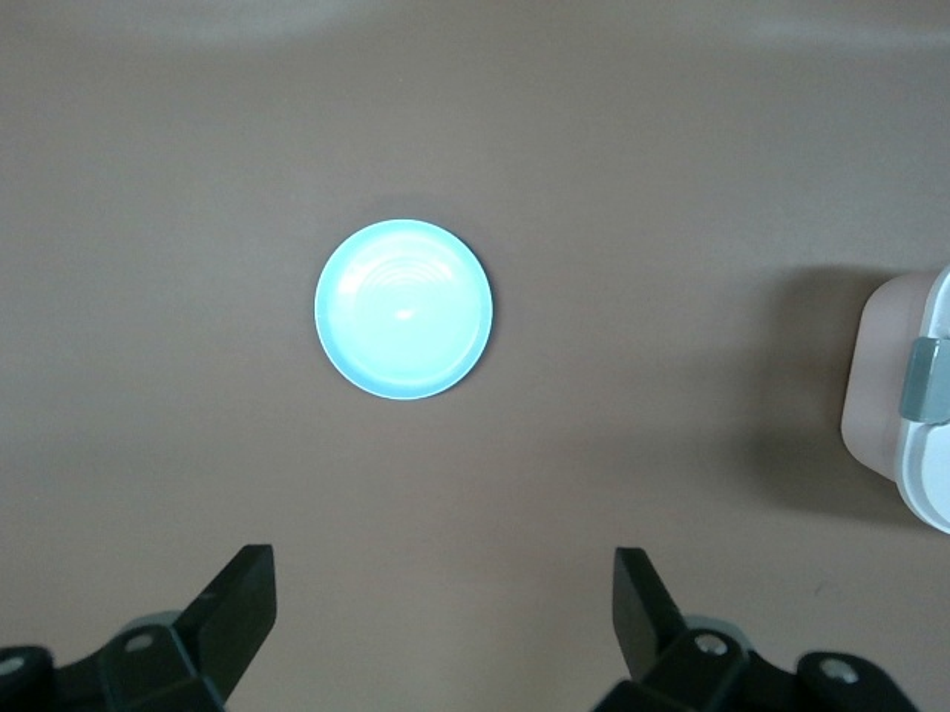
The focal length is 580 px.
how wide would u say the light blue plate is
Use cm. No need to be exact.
19 centimeters
